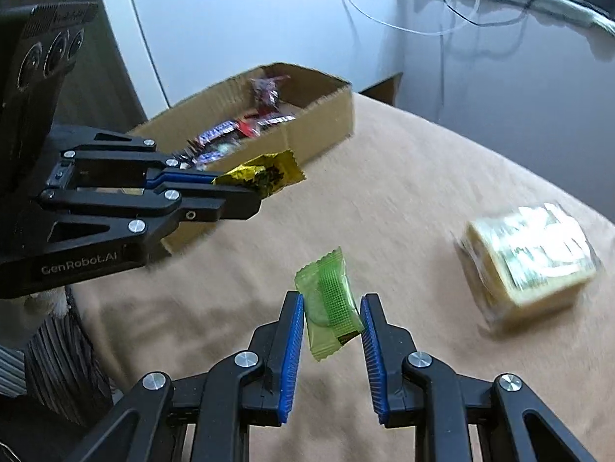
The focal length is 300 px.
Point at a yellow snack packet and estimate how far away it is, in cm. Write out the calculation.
Location: (263, 173)
Endpoints: (250, 159), (268, 196)
Span in the image = √((268 − 250)² + (196 − 159)²) = 41 px
Actual span ≈ 2.6 cm
Depth = focal length × actual span / span in the image = 300 × 2.6 / 41 = 19.0 cm
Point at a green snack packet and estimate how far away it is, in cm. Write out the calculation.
Location: (329, 308)
Endpoints: (315, 261), (340, 349)
Span in the image = √((340 − 315)² + (349 − 261)²) = 91 px
Actual span ≈ 4.1 cm
Depth = focal length × actual span / span in the image = 300 × 4.1 / 91 = 13.5 cm
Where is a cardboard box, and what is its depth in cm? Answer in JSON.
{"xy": [322, 121], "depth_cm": 32.8}
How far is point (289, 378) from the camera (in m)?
0.077
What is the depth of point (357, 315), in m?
0.124
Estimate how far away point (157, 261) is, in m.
0.275
